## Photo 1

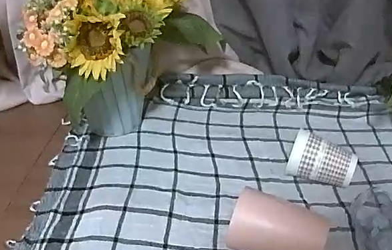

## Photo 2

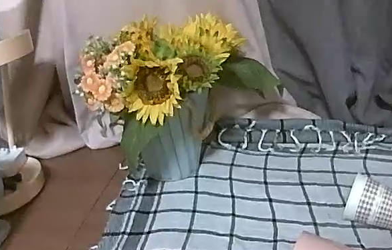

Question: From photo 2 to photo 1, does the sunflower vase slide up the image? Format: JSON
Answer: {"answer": "yes"}

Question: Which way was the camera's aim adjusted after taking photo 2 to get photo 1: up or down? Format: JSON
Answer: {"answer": "down"}

